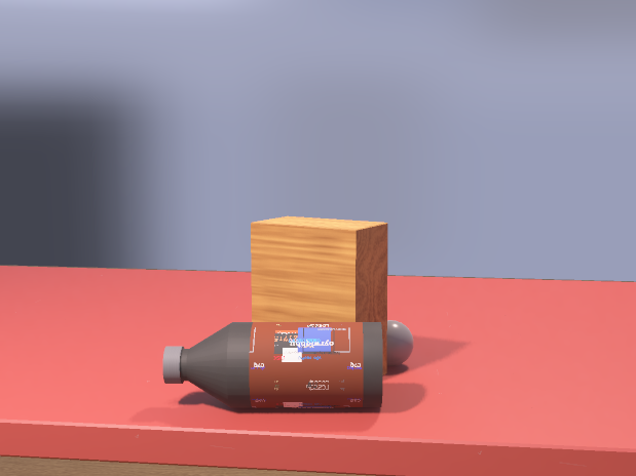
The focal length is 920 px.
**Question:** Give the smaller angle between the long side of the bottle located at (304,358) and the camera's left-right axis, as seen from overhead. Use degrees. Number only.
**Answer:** 1

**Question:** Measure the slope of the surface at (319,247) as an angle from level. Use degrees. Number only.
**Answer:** 90

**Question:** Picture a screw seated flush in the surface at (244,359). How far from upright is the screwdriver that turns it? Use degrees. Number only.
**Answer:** 68

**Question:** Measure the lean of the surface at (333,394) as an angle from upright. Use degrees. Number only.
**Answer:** 28

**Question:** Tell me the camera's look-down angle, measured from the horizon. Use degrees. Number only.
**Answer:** 7

